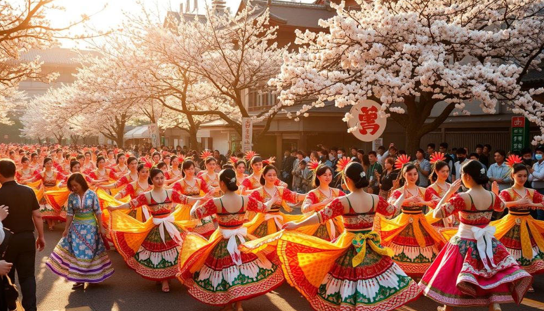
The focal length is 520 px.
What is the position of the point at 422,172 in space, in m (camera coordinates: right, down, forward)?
(3.59, 0.40, 12.49)

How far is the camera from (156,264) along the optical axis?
7.05 metres

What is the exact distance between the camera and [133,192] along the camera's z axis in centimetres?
845

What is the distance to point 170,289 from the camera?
716 cm

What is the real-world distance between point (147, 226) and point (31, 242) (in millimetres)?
1951

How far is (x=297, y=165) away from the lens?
16938 mm

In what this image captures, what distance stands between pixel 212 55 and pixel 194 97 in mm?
6881

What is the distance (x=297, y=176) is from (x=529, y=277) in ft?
38.4

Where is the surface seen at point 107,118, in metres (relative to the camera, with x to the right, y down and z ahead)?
(-11.56, -2.63, 36.77)

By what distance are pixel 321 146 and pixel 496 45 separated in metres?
5.66

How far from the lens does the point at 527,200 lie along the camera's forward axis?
6.95 m

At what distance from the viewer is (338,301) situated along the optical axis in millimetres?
4984

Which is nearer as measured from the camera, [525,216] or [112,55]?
[525,216]

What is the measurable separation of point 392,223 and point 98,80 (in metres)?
17.8

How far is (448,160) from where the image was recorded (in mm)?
12921

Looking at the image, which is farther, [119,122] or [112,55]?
[119,122]

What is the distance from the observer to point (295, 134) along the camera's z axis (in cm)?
2380

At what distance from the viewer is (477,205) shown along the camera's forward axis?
5.45 meters

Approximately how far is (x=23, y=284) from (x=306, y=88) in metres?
9.54

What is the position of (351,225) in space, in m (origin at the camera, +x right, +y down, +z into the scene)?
(0.80, 0.71, 5.31)

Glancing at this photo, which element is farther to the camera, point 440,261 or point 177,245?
point 177,245

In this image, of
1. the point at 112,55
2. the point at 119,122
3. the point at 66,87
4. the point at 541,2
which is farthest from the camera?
the point at 66,87

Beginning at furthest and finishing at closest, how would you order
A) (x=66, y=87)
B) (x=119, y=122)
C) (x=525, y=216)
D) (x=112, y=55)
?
1. (x=66, y=87)
2. (x=119, y=122)
3. (x=112, y=55)
4. (x=525, y=216)
